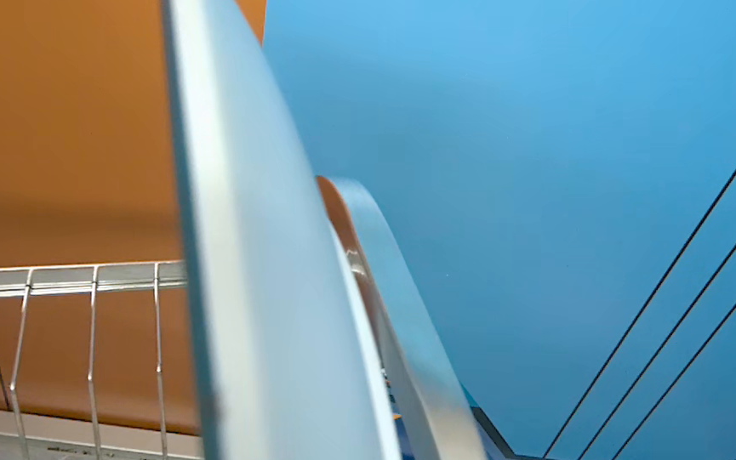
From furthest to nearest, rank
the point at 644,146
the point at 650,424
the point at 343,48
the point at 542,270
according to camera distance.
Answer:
the point at 650,424 → the point at 542,270 → the point at 644,146 → the point at 343,48

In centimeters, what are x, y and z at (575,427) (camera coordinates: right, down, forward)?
(20.4, 18.1, 55.8)

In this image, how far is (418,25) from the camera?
1.073 feet

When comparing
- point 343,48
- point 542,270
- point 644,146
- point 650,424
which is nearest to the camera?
point 343,48

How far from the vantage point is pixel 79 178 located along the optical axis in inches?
15.60

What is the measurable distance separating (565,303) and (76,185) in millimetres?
374

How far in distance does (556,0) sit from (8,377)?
53.6 centimetres

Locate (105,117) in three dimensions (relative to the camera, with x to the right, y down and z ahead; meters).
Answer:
(-0.165, -0.067, 0.367)

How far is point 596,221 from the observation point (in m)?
0.41

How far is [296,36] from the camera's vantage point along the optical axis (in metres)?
0.33

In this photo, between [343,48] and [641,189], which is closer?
[343,48]

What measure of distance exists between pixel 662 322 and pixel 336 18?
352 millimetres

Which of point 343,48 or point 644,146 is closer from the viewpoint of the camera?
point 343,48

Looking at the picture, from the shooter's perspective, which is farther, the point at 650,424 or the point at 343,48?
the point at 650,424

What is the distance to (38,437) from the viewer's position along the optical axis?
533mm

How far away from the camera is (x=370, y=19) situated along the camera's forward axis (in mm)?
326

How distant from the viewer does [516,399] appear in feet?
1.75

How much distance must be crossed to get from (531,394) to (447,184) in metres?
0.24

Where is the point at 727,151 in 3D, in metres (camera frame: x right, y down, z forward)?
(0.238, -0.049, 0.371)

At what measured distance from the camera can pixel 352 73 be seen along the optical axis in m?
0.34

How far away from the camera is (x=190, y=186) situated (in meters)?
0.07

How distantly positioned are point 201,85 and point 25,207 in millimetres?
398

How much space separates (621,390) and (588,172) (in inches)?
9.45
